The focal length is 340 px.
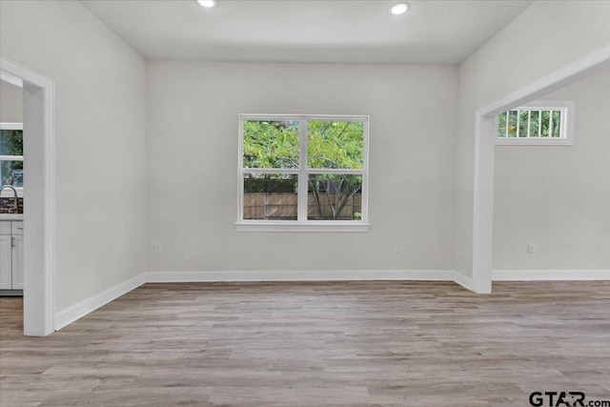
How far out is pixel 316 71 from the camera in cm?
456

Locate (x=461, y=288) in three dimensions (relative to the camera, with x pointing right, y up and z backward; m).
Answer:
(2.01, -1.09, -4.30)

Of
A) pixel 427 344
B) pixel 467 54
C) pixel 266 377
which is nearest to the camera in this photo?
pixel 266 377

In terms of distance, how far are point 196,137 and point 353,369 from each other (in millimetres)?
3517

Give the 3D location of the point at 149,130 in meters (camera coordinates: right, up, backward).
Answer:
(-2.08, 0.98, -4.50)

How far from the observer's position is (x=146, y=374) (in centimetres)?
220

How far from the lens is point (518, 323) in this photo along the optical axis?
312 centimetres

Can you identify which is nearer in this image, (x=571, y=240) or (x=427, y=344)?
(x=427, y=344)

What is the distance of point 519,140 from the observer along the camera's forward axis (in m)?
4.69

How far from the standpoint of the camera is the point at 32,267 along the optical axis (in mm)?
2738

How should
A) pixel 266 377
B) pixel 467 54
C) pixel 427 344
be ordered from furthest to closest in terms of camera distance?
pixel 467 54, pixel 427 344, pixel 266 377

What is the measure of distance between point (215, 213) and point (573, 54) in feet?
13.3

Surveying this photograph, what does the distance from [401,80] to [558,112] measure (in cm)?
231

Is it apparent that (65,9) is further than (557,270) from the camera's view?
No

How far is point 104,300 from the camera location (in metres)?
3.59

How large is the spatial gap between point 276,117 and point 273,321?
272 cm

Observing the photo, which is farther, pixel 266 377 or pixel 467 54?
pixel 467 54

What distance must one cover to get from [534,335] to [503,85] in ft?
8.16

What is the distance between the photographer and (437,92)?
15.2ft

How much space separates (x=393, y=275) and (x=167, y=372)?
3251mm

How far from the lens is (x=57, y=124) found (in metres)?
2.88

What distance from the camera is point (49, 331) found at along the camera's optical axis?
111 inches

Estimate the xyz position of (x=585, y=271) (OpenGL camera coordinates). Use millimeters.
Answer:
(3974, -958, -4758)
